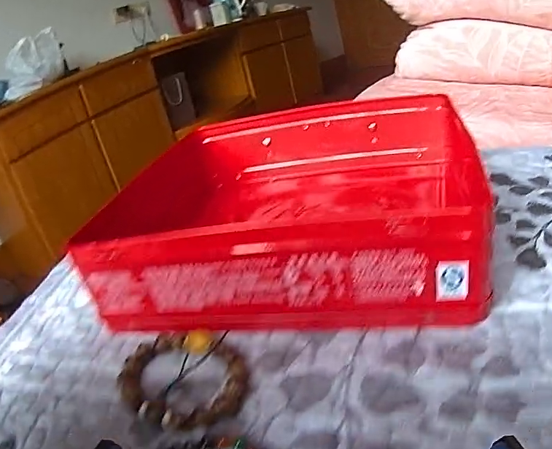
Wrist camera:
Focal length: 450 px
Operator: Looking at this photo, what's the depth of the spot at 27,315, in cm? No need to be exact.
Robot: 34 cm from the camera.
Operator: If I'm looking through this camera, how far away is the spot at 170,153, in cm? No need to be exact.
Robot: Maybe 40 cm.
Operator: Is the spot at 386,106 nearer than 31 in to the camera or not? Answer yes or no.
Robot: Yes.
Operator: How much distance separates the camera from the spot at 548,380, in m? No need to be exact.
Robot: Close to 0.17 m.
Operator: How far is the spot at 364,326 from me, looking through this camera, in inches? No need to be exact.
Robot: 9 in from the camera.
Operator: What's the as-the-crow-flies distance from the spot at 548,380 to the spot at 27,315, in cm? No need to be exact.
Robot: About 38 cm apart.
